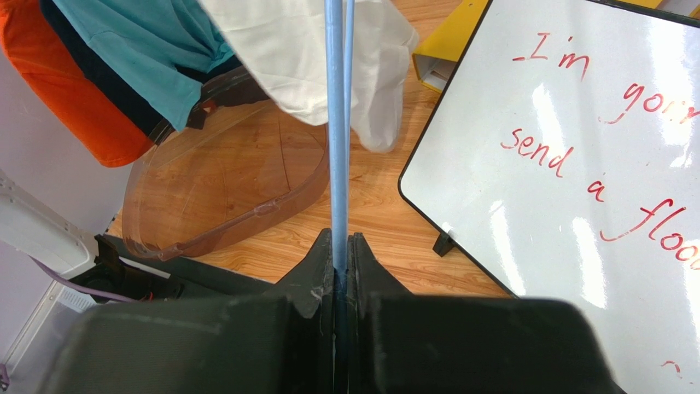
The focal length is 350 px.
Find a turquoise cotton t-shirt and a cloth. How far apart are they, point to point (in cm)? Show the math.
Turquoise cotton t-shirt: pixel (146, 34), depth: about 61.9 cm
Cloth: pixel (112, 138), depth: about 65.5 cm
Gap across the image: about 19.7 cm
Depth gap = 65.5 - 61.9 = 3.6 cm
Distance = sqrt(gap across the image^2 + depth gap^2) = sqrt(19.7^2 + 3.6^2) = 20.0 cm
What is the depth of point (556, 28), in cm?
35.9
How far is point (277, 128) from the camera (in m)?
0.749
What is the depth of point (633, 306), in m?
0.320
